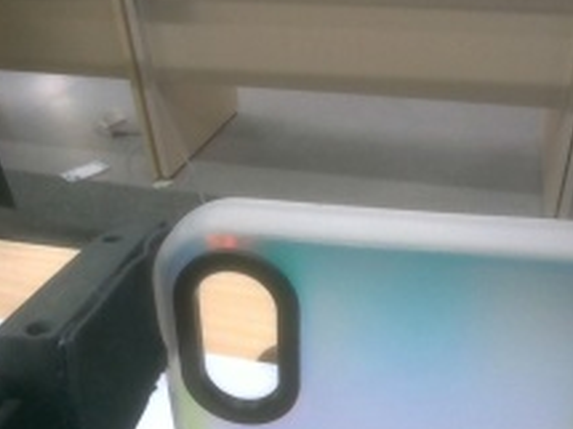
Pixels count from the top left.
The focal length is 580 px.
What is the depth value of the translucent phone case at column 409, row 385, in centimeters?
8.4 centimeters
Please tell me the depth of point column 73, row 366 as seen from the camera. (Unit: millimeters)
73 millimeters
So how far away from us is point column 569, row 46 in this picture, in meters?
1.352 meters
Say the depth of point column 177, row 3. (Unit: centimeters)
155.4 centimeters
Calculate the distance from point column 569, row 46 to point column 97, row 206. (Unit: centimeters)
136.9 centimeters
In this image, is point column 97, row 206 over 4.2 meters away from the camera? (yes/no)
No
